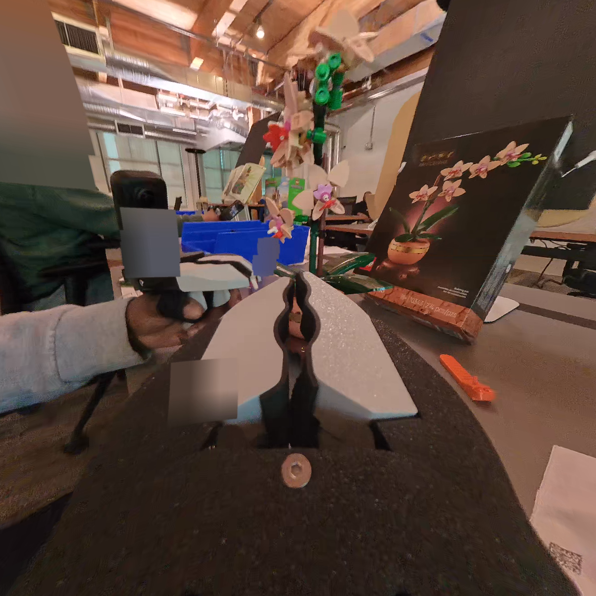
Operator: What's the camera depth reading for the point at (514, 78)?
1: 12.6 centimetres
2: 21.4 centimetres
3: 61.5 centimetres
4: 36.3 centimetres
Robot: 4
Operator: distance from camera to the point at (329, 445)?
1: 17.1 centimetres
2: 33.6 centimetres
3: 4.4 centimetres
4: 8.7 centimetres
Robot: 1
Operator: depth of the point at (107, 357)
1: 50.7 centimetres
2: 18.1 centimetres
3: 25.5 centimetres
4: 36.0 centimetres
Robot: 3
Operator: What's the z-distance of the point at (478, 58) from the camera?
1: 40.2 centimetres
2: 24.9 centimetres
3: 64.8 centimetres
4: 15.5 centimetres
Robot: 1
Operator: Find the distance between the point at (169, 503) and the camera.
1: 11.5 centimetres
2: 2.8 centimetres
3: 4.5 centimetres
4: 7.2 centimetres
Robot: 3
Operator: Estimate the distance from the camera to the point at (112, 373).
1: 64.7 centimetres
2: 108.2 centimetres
3: 38.7 centimetres
4: 181.0 centimetres
Robot: 2
Operator: How far is the point at (502, 450) from me, looking through this camera?
1: 37.8 centimetres
2: 18.0 centimetres
Robot: 2
Operator: Work out how far the point at (502, 450) is from the point at (329, 445).
1: 19.7 centimetres
2: 12.6 centimetres
Robot: 2
